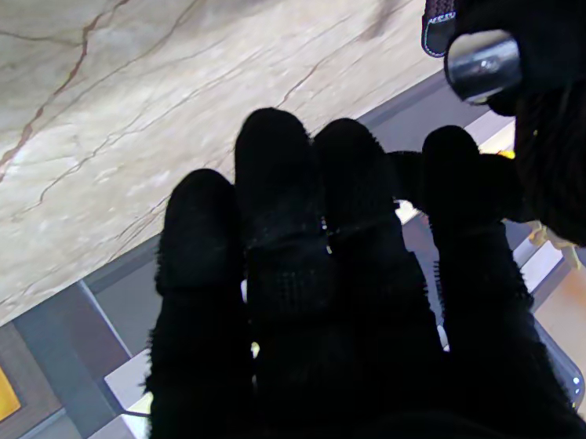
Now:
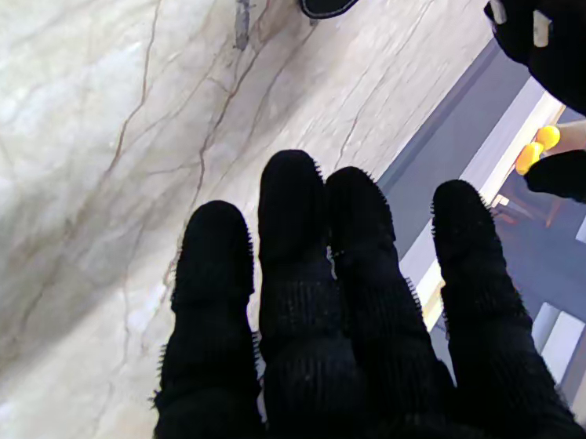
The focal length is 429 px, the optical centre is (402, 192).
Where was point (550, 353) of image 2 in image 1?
hidden
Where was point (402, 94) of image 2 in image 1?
[377, 61]
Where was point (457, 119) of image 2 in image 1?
[424, 109]
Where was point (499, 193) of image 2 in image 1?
hidden
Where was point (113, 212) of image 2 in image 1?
out of view
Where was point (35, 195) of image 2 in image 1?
out of view
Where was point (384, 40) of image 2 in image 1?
out of view
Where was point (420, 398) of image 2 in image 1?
on the gripper
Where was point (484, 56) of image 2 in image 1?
hidden
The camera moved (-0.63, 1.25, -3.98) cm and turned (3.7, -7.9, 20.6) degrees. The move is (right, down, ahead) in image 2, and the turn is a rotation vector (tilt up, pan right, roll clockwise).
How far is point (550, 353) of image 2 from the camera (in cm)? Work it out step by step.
Match in image 1: hidden, so can't triangulate
Depth ≈ 42.4 cm
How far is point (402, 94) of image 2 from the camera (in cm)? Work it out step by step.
Match in image 1: (377, 61)
Lens distortion: small
With the camera's turn undone = (377, 61) rotated by (-3.7, 7.9, -20.6) degrees = (396, 97)
Disparity in x = 396 - 402 = -6 px, too small to triangulate
Depth ≈ 46.4 cm
